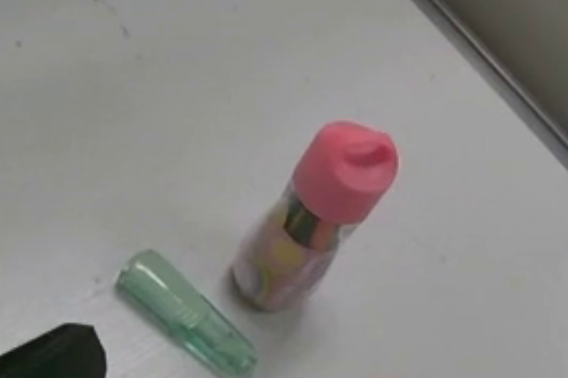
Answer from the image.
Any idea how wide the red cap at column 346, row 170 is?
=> 0.039 m.
